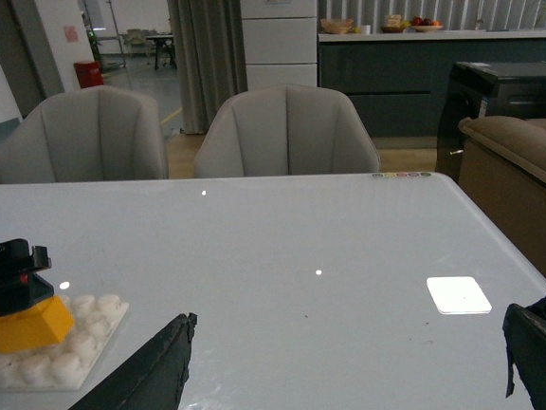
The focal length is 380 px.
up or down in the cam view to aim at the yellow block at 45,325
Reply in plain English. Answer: Head down to aim at the yellow block at 45,325.
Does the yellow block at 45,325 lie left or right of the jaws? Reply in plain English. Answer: Left for the yellow block at 45,325.
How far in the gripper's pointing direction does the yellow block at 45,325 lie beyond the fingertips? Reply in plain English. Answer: 7.2 in more.
